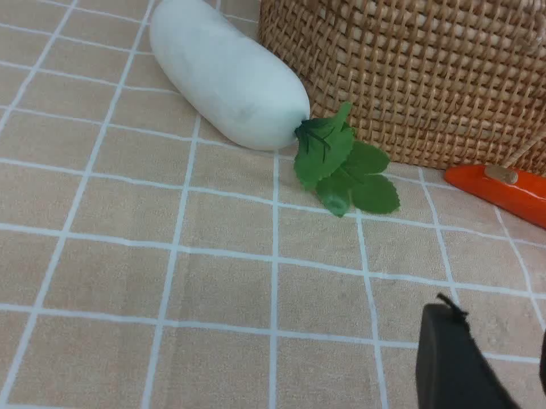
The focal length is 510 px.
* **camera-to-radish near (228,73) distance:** 28.6 centimetres.
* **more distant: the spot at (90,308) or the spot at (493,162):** The spot at (493,162).
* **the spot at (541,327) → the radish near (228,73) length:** 22.3 centimetres.
